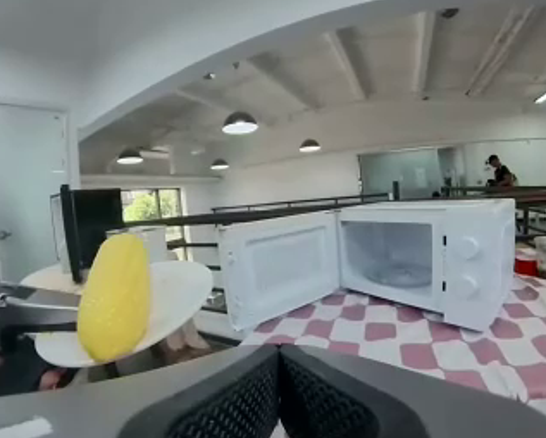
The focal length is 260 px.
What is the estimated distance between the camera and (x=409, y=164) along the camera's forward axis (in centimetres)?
522.7

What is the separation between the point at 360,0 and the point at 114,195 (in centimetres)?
197.2

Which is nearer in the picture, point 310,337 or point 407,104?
point 310,337

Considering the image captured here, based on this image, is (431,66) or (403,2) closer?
(403,2)

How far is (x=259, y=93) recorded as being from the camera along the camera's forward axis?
4727mm

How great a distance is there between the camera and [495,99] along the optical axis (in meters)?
4.100

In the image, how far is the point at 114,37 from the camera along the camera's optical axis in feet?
7.358

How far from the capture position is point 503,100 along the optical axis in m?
4.011

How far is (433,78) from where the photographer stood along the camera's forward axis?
4.176m

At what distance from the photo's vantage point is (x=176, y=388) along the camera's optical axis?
73mm

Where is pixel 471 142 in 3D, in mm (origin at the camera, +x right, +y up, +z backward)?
(4141, 1593, -4487)

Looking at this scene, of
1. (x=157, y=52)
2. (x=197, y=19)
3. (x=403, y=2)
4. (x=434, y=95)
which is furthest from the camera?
(x=434, y=95)

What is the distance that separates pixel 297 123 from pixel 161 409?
6240 millimetres

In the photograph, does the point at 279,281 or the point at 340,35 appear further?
the point at 340,35

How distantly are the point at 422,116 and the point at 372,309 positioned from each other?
5.703 m

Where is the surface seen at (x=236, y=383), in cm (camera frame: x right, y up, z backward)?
(-1.3, -5.6, -8.0)

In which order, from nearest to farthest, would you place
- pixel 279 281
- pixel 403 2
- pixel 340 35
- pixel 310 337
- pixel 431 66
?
pixel 310 337
pixel 279 281
pixel 403 2
pixel 340 35
pixel 431 66

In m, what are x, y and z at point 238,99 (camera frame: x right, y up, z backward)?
(-0.700, 2.384, -4.875)

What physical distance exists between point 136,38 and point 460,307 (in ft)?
10.060

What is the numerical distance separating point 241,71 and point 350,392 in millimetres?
4690

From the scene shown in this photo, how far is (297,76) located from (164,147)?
328.7 cm

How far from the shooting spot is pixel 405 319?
544 mm

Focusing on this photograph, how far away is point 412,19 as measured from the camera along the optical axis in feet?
9.377
